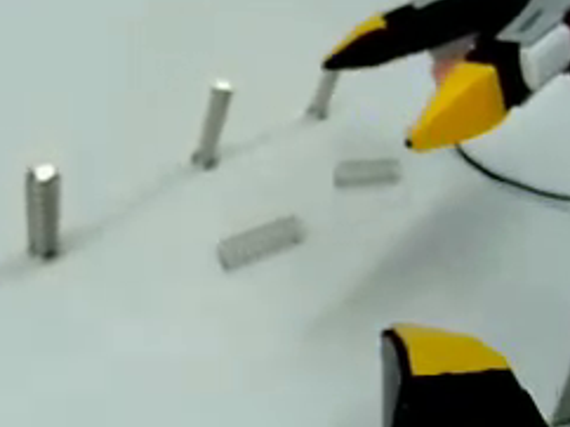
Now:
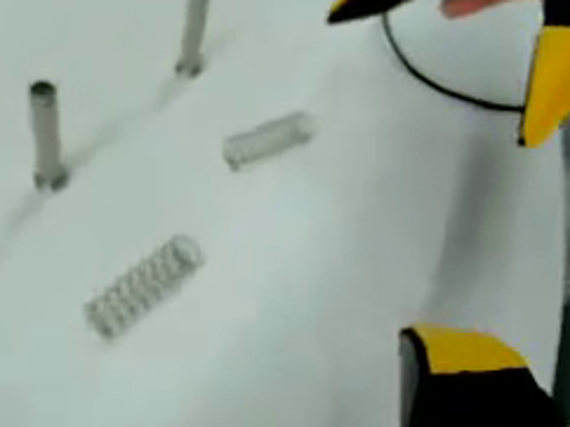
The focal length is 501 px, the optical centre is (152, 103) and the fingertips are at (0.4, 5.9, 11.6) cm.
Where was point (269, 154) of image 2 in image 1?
[367, 183]
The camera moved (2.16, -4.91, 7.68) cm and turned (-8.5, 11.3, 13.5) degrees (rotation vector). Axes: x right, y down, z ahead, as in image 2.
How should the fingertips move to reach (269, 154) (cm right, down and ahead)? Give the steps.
In image 1: (367, 183)
Lens distortion: noticeable, but triangulation still works here
With the camera's turn undone = (367, 183) rotated by (8.5, -11.3, -13.5) degrees = (261, 68)
Shift in y = 68 − 154 = -86 px
Pixels from centre = 68 − 103 = -35 px
Depth = (focal length × move down − pixels from centre × move ahead) ÷ shift = (501 × (-4.91) − (-35) × 7.68) ÷ (-86) = (-2459.91 − (-268.8)) ÷ (-86) = -2191.11 ÷ (-86) = 25.5 cm
Right of the camera ≈ 6.1 cm
Down from the camera ≈ 2.7 cm
From the fingertips = (right, down, depth) − fingertips = (6.1, 2.7, 25.5) − (0.4, 5.9, 11.6) = (5.7, -3.2, 13.9) cm
Between the fingers? no
